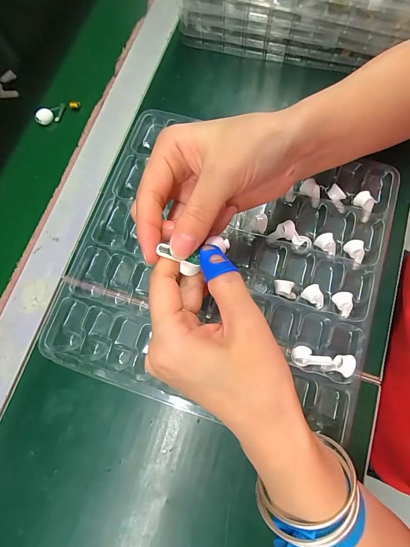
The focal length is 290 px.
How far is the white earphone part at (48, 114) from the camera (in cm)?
34.5
